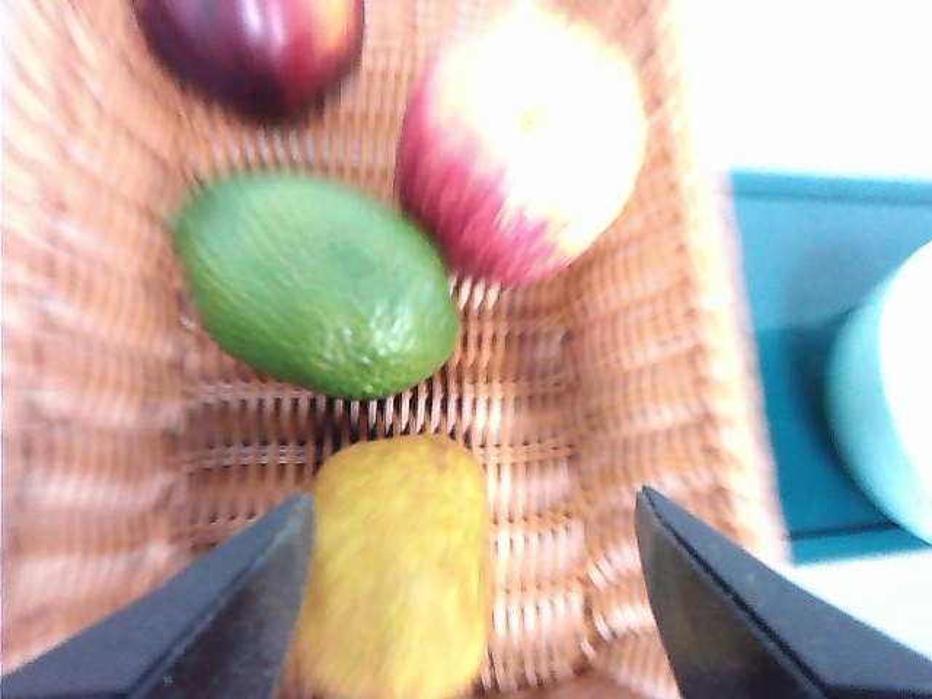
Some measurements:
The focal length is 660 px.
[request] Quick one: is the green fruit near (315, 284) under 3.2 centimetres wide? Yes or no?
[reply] No.
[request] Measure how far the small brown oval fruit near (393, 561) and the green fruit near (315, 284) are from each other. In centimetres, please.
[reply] ~7.4 centimetres.
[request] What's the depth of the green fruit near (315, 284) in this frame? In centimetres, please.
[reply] ~17.6 centimetres.
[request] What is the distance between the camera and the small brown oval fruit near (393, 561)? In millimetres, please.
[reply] ~163 millimetres.
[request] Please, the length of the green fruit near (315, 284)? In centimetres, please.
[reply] ~8.5 centimetres.
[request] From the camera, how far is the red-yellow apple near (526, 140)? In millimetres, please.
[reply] ~178 millimetres.
